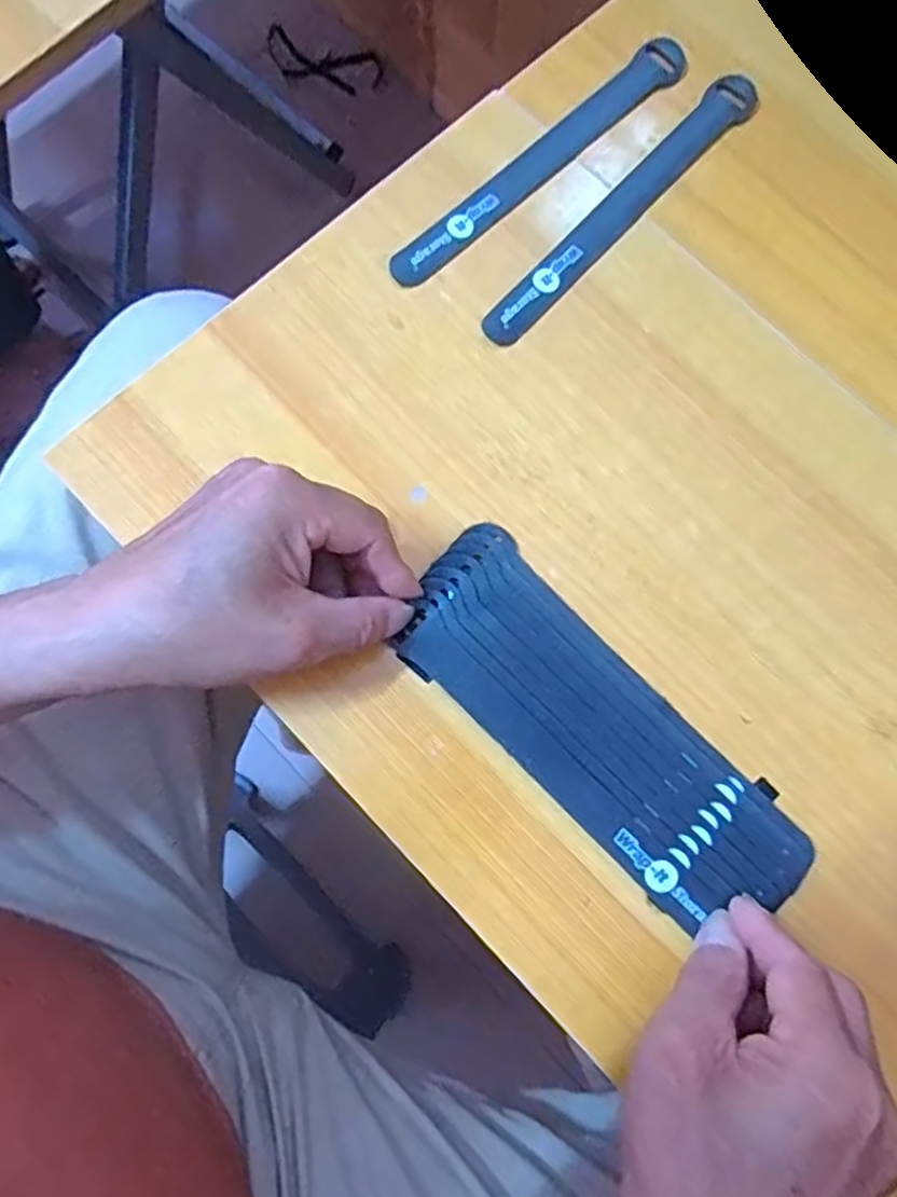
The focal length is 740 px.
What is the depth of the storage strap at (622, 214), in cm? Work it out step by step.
Opposite edges: (490, 341), (751, 81)
Actual size ≈ 18.7 cm
Size in the image = √((751 − 490)² + (341 − 81)²) = 368 px
Depth = focal length × actual size / size in the image = 740 × 18.7 / 368 = 37.6 cm
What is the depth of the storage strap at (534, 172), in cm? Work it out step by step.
Opposite edges: (396, 284), (679, 44)
Actual size ≈ 19.0 cm
Size in the image = √((679 − 396)² + (284 − 44)²) = 371 px
Depth = focal length × actual size / size in the image = 740 × 19.0 / 371 = 37.9 cm
